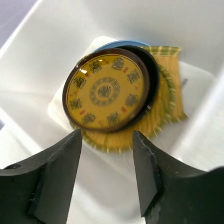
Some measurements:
- the gold-patterned plate at (105, 91) → pixel (10, 100) length: 6.8 in
- sensor-to-tan woven tray at (170, 93) distance: 10.7 in
- the gold-patterned plate at (105, 91) depth value: 12.3 in
- pixel (15, 154) camera distance: 18.0 in
- the black plate at (152, 77) camera range: 11.0 in
- the black plate at (152, 77) / the tan woven tray at (170, 93) distance: 1.4 in
- pixel (122, 187)–the bin at (7, 70) distance: 11.5 in
